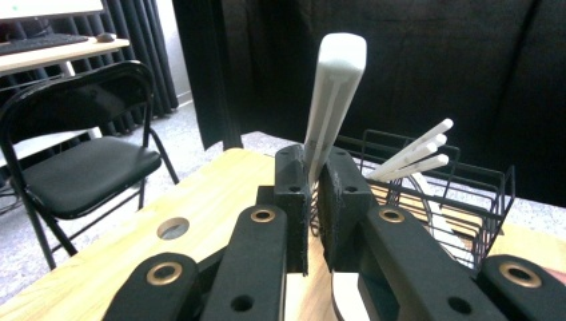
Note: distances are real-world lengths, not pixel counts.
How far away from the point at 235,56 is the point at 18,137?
982mm

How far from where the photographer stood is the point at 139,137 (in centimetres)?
212.8

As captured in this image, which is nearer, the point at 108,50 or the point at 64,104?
the point at 64,104

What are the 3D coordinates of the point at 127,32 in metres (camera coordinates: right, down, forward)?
(-1.061, -0.874, 1.961)

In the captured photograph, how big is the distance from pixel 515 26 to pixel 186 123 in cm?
204.7

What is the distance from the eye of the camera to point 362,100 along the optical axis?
1.291 metres

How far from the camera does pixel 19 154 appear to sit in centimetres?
146.3

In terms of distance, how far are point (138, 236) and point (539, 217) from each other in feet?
5.295

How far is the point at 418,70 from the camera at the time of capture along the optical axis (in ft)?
3.661

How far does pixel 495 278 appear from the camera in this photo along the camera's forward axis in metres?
0.054

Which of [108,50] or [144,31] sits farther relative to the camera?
[144,31]

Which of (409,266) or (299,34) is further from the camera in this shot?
(299,34)

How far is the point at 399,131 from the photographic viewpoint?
126.4cm

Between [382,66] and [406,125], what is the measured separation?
0.268m

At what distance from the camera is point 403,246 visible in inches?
2.43

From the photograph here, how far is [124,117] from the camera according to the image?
2104mm

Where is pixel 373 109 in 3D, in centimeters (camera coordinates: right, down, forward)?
(39.7, -23.0, 128.1)
